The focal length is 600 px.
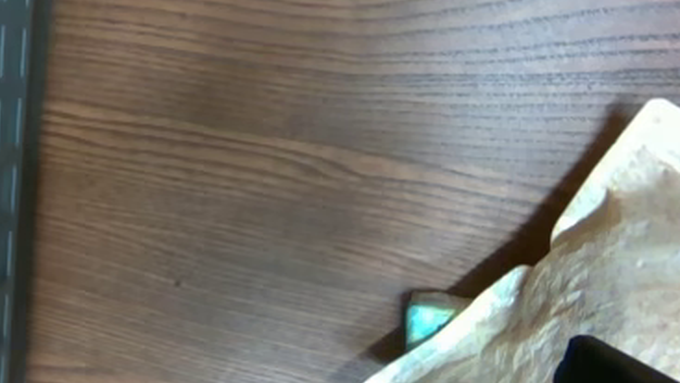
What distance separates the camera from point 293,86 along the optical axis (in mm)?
328

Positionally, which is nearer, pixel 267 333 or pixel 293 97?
pixel 293 97

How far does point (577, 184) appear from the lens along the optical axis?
330 millimetres

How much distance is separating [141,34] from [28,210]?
13.0 cm

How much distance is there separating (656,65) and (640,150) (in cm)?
5.2

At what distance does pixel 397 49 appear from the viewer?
0.322 m

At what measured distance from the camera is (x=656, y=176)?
11.45 inches

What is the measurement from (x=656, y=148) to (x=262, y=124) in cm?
19.2

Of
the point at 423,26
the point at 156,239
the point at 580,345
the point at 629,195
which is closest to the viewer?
the point at 580,345

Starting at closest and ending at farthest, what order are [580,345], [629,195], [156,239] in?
1. [580,345]
2. [629,195]
3. [156,239]

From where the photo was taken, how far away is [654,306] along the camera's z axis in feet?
0.844

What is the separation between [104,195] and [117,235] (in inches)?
1.01

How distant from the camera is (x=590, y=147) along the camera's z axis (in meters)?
0.326

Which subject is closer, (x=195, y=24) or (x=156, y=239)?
(x=195, y=24)

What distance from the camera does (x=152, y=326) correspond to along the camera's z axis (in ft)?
1.181

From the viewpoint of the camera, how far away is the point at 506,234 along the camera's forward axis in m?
0.337

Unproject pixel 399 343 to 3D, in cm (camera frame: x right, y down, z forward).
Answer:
(3.2, 8.5, 35.2)

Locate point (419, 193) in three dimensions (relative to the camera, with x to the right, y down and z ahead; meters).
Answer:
(0.042, 0.001, 0.336)

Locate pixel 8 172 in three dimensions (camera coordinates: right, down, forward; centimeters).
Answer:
(-17.1, -0.9, 29.3)

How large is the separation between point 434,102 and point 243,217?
123 mm

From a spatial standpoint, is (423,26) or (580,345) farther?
(423,26)

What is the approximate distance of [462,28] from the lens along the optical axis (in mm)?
318

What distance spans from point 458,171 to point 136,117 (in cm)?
18.3
